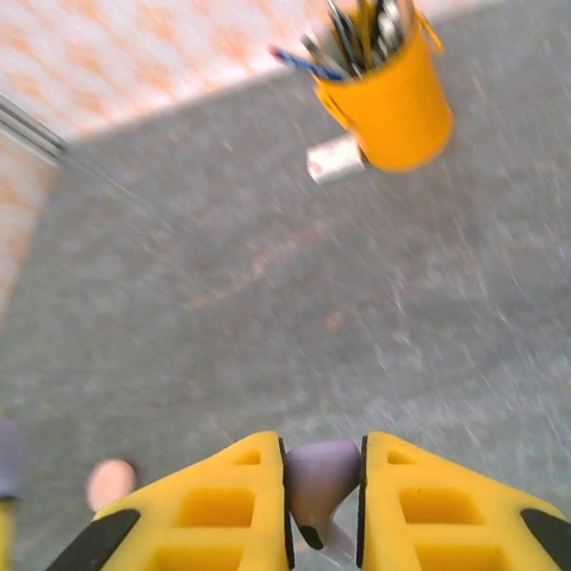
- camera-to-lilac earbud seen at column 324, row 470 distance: 9 cm
